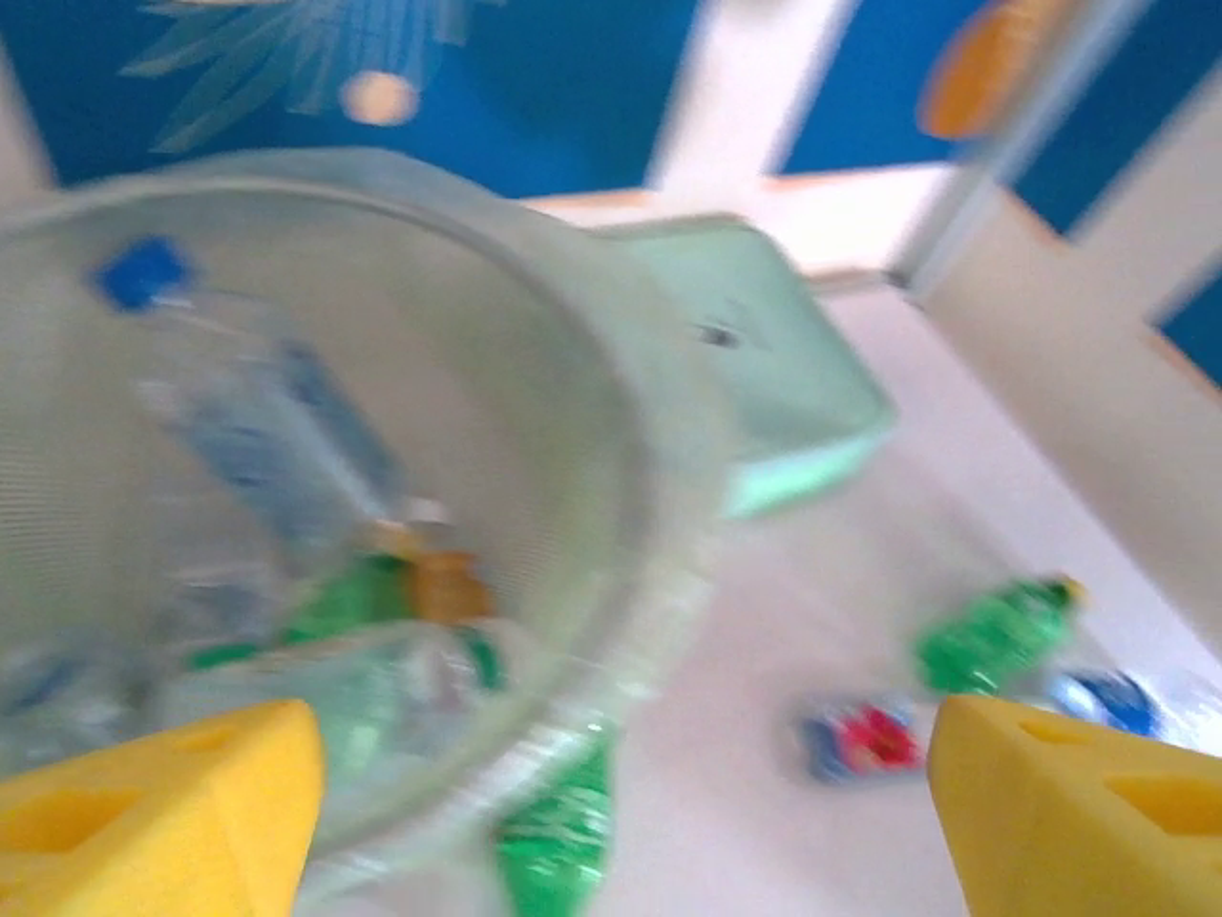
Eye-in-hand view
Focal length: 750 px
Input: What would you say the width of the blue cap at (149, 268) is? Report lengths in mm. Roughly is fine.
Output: 20 millimeters
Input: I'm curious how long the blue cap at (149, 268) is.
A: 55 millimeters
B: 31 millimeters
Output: B
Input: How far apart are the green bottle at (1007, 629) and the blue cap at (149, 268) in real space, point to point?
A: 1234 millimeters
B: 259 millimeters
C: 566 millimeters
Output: C
